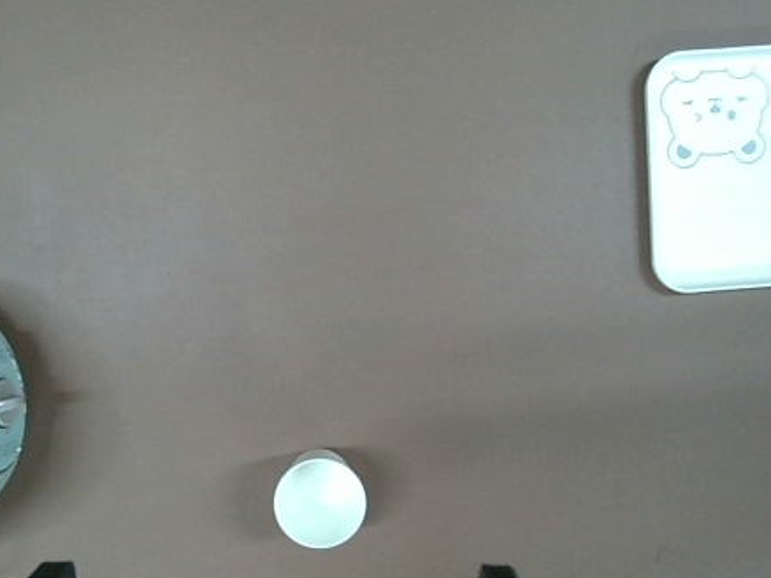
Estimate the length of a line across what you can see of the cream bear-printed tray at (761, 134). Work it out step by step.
True size ≈ 22.1 cm
Opposite edges: (759, 48), (769, 285)
Size in pixels = √((769 − 759)² + (285 − 48)²) = 237 px
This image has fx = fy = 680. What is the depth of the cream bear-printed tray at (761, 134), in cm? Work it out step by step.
Depth = focal length × true size / size in pixels = 680 × 22.1 / 237 = 63.4 cm
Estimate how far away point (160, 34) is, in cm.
62.1
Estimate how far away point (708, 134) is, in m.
0.633
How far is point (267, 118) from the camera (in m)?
0.628
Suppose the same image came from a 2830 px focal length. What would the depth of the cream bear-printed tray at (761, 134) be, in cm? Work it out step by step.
Depth = focal length × true size / size in pixels = 2830 × 22.1 / 237 = 263.9 cm
